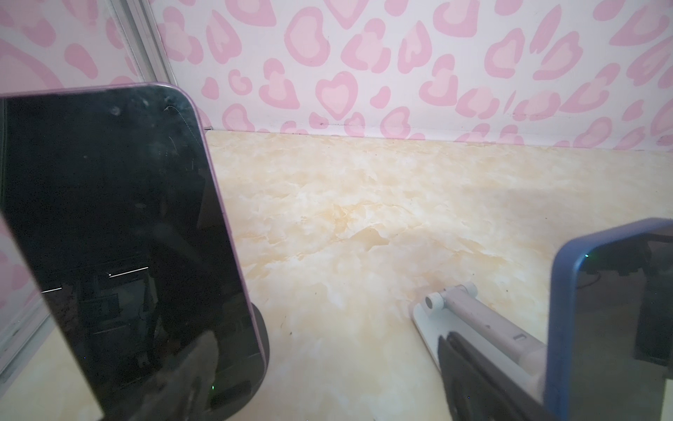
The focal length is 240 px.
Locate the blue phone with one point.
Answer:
(611, 328)

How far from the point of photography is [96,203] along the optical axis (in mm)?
89

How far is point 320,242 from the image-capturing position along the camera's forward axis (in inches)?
10.11

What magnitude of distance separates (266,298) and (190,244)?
12.2 centimetres

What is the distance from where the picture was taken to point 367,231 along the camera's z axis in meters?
0.270

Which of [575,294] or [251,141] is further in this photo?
[251,141]

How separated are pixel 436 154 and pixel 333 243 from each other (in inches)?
10.00

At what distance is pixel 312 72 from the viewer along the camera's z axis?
39.3 cm

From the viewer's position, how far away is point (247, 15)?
0.347 m

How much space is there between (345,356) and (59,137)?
19.5cm

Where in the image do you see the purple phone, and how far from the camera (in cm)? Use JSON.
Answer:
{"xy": [120, 237], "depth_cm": 9.4}

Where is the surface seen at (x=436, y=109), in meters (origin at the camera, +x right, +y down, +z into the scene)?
(0.198, -0.171, 0.426)

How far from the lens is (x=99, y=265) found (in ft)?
0.306

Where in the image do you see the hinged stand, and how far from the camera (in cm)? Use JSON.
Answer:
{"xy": [469, 313], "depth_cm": 16.9}

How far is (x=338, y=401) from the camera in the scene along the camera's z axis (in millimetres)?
162

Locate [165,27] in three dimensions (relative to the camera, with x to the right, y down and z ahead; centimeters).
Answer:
(-24.7, -26.1, 35.8)

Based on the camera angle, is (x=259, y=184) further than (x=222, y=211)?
Yes

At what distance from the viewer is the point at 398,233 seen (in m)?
0.270

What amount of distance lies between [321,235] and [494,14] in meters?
0.392

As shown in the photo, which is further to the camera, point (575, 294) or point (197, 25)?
point (197, 25)
